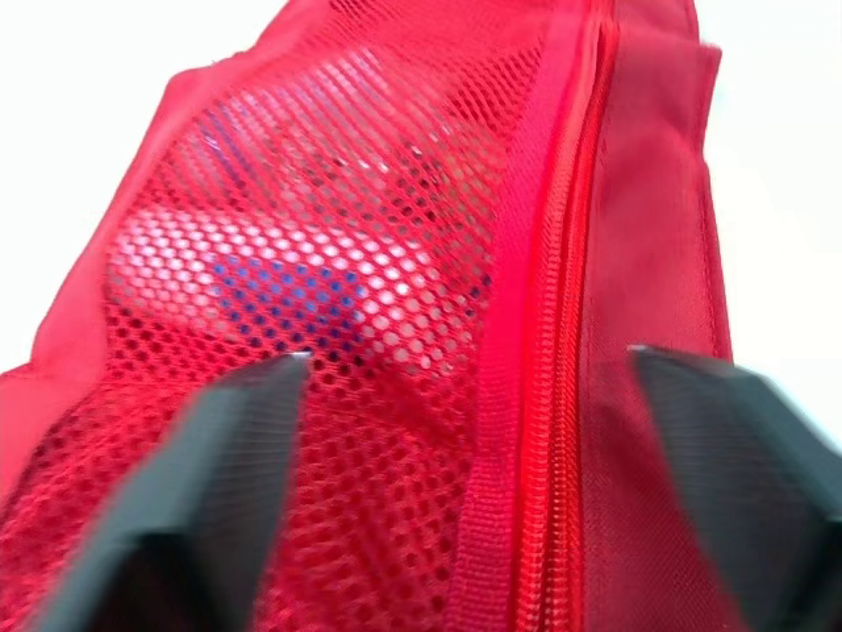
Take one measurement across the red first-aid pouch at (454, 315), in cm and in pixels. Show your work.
Physical size ≈ 17.3 cm
Edges: (48, 315), (725, 315)
Apparent size = 725 − 48 = 677 px
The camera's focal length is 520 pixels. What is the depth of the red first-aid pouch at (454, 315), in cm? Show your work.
Depth = focal length × physical size / apparent size = 520 × 17.3 / 677 = 13.3 cm
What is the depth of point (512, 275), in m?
0.112
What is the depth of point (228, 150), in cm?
14.3
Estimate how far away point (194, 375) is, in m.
0.123
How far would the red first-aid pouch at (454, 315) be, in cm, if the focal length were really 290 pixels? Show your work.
Depth = focal length × physical size / apparent size = 290 × 17.3 / 677 = 7.4 cm
